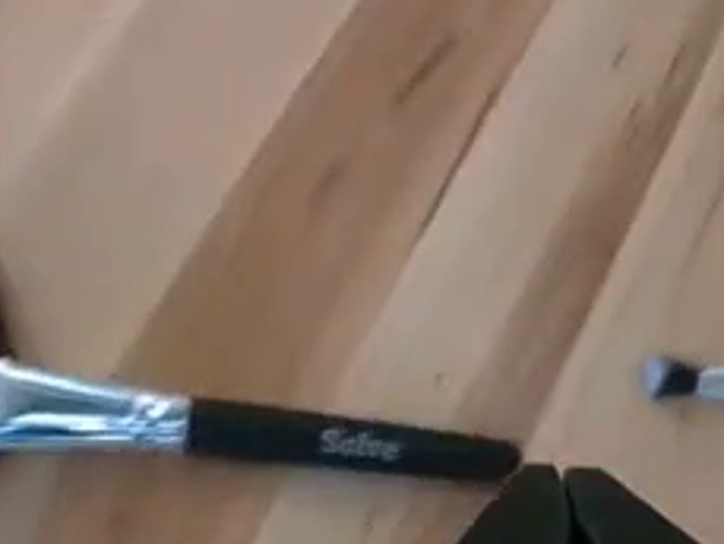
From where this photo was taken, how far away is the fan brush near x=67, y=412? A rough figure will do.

about 22 centimetres

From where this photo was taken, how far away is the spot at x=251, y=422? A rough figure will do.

about 22 centimetres

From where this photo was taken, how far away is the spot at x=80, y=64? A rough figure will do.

about 26 centimetres

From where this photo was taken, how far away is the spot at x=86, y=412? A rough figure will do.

about 22 centimetres

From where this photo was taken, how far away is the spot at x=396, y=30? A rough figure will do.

about 27 centimetres

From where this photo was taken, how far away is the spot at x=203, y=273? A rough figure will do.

about 24 centimetres

